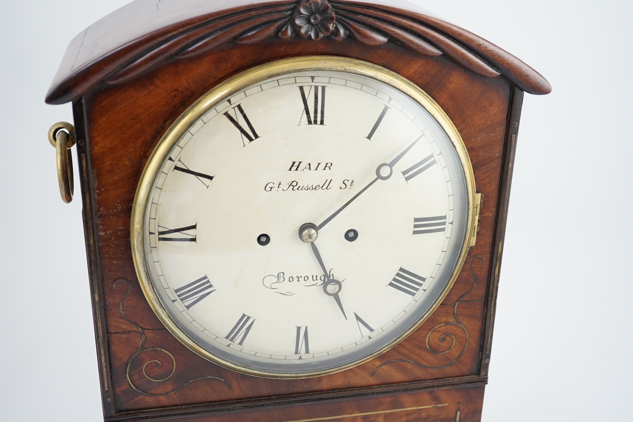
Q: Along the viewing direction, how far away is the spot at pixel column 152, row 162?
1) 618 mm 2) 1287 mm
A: 1) 618 mm
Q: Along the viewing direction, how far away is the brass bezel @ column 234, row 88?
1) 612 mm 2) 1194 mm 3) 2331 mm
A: 1) 612 mm
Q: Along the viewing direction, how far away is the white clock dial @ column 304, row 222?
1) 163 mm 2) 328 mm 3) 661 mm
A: 3) 661 mm
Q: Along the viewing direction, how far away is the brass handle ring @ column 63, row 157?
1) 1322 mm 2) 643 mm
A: 2) 643 mm
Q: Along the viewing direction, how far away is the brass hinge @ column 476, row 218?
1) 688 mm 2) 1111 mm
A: 1) 688 mm
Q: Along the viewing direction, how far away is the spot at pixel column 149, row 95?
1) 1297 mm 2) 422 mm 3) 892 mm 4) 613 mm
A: 4) 613 mm
